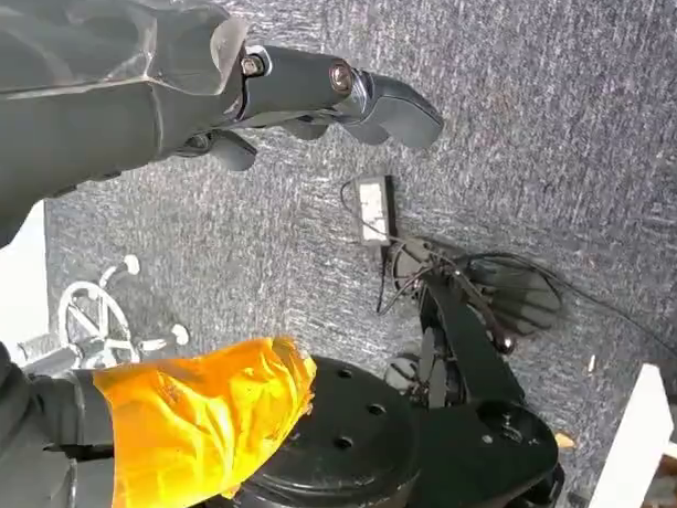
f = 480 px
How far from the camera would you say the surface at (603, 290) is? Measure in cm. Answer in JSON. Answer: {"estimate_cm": 61.8}
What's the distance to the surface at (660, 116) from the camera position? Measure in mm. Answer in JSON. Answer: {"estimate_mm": 554}
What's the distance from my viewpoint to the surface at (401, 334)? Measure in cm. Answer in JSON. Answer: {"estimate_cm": 76.7}
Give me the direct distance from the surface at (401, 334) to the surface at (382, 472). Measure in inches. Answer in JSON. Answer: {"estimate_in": 22.5}
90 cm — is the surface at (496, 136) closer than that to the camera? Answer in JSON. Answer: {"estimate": true}
